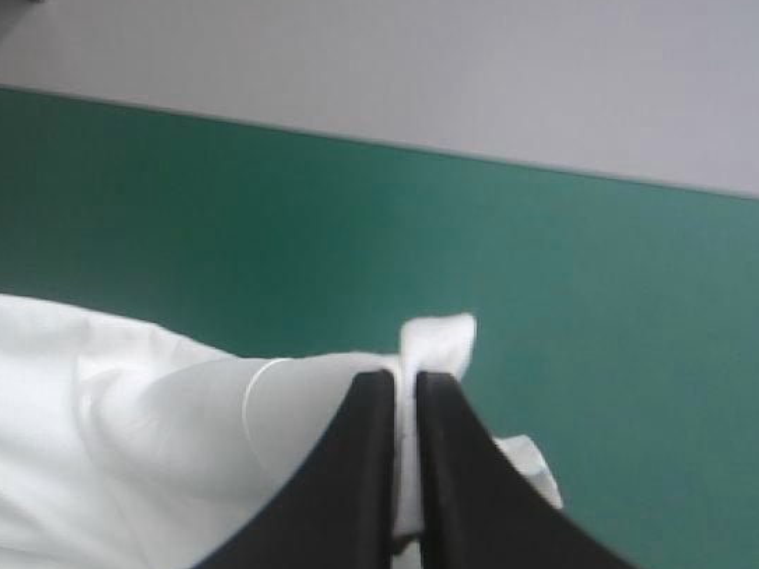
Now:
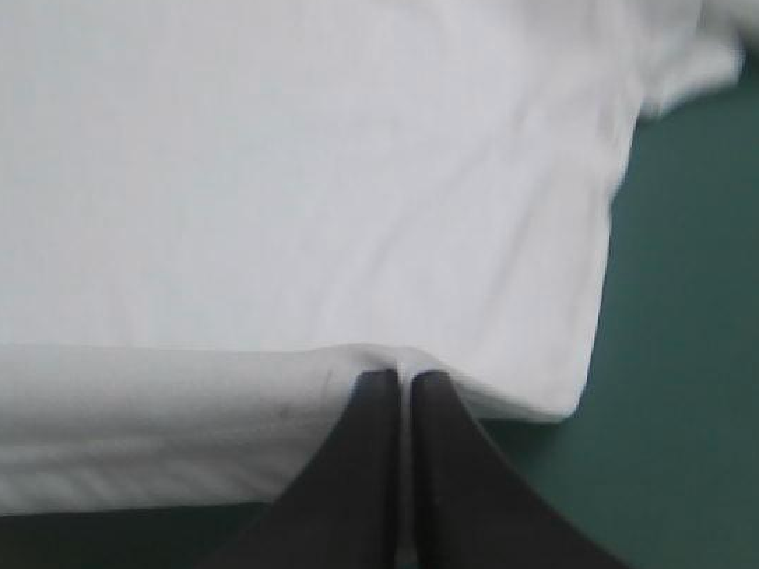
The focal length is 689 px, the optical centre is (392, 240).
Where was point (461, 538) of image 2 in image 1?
on the gripper
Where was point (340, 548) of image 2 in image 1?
on the gripper
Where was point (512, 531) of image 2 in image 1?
on the gripper
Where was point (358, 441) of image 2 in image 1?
on the gripper
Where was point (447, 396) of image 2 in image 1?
on the gripper
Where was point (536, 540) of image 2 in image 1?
on the gripper
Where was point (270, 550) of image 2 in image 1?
on the gripper
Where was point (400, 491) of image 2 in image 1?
on the gripper
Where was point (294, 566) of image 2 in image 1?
on the gripper
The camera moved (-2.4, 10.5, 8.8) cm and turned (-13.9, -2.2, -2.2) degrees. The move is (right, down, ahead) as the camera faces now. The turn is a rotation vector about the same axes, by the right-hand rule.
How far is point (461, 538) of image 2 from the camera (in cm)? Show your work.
In image 1: it moves with the camera, so can't triangulate
Depth by eye ≈ 7.1 cm
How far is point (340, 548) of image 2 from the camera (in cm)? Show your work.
In image 1: it moves with the camera, so can't triangulate
Depth by eye ≈ 6.9 cm
